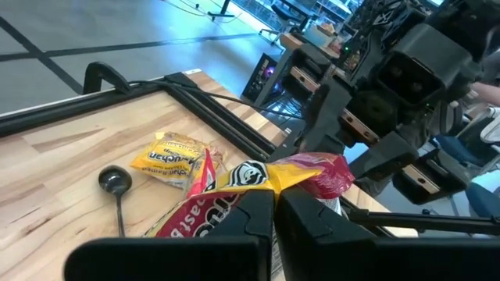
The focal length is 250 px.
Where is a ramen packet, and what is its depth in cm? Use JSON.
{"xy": [174, 156], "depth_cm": 40.0}
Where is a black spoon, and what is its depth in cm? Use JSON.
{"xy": [115, 179], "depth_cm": 36.8}
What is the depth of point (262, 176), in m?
0.10
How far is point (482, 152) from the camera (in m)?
2.59
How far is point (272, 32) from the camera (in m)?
4.41
